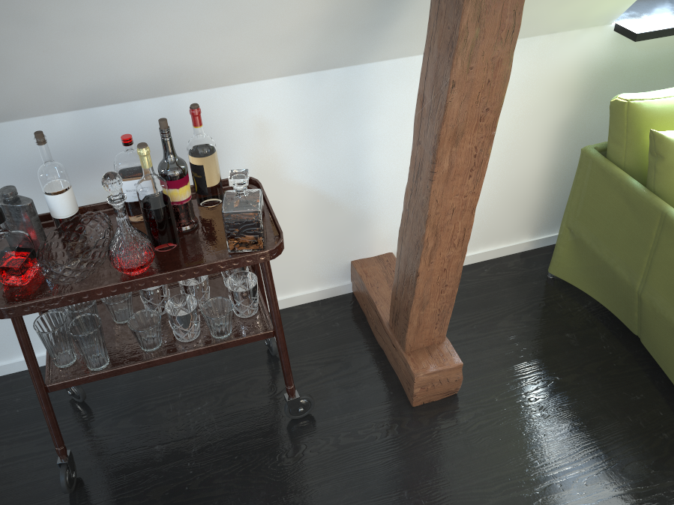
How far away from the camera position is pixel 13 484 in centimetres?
204

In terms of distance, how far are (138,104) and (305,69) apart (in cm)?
52

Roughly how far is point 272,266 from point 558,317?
1.10 metres

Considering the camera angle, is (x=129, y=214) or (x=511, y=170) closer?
(x=129, y=214)

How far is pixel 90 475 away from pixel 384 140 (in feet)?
4.75

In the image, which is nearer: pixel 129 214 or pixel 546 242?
pixel 129 214

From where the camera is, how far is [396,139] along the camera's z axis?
2329 millimetres

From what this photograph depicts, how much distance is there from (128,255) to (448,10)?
0.94 metres

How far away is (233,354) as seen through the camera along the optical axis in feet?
8.00

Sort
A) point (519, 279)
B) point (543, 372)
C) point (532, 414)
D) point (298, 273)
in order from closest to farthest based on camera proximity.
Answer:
1. point (532, 414)
2. point (543, 372)
3. point (298, 273)
4. point (519, 279)

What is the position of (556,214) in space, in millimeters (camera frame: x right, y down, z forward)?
(922, -159, 2805)

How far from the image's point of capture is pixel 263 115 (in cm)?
211

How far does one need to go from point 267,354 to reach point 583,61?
5.10ft

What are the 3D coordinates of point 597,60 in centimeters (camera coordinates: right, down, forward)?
(94, -69, 240)

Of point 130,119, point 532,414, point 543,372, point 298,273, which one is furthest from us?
point 298,273

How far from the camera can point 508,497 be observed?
1960 mm

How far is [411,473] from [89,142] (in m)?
1.40

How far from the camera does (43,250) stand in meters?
1.68

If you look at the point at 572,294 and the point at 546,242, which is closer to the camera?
the point at 572,294

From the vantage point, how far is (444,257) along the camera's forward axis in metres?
1.92

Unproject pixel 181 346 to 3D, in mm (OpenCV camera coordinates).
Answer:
(-451, 272, 1919)

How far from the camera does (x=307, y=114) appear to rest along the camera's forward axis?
2.16 m

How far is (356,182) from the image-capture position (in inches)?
93.8
